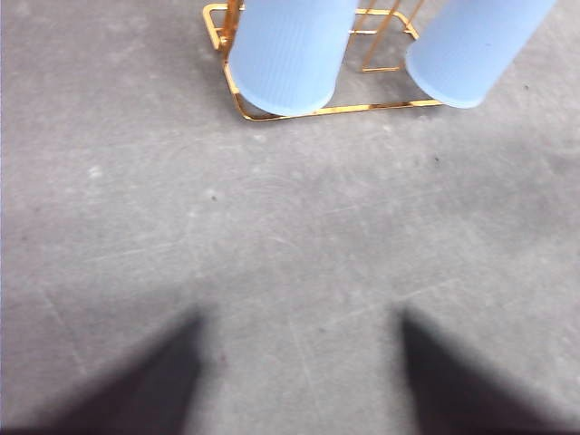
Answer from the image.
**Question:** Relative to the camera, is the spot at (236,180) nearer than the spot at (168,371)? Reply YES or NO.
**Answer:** NO

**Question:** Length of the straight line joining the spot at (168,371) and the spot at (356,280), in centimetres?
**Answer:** 23.2 cm

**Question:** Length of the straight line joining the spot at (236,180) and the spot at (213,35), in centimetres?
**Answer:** 14.6 cm

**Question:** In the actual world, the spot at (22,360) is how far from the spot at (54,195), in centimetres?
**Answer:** 10.1 cm

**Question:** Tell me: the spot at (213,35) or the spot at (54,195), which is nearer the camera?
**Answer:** the spot at (54,195)

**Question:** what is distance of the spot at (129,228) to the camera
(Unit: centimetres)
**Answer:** 27.0 cm

